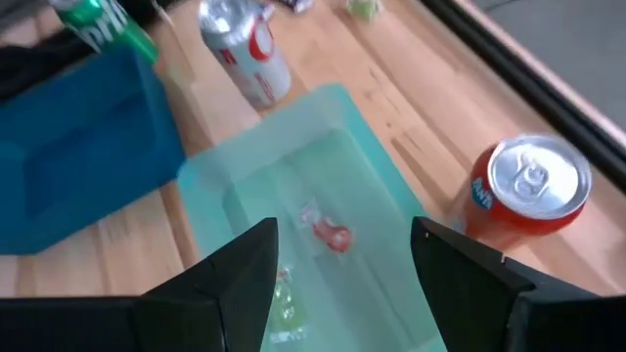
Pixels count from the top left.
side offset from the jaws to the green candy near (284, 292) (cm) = left by 4.6
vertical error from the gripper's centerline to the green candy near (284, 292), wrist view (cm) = down by 16.4
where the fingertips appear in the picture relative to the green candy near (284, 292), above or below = above
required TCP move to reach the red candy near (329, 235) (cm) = left by 0.1, down by 11.5 and forward by 18.8
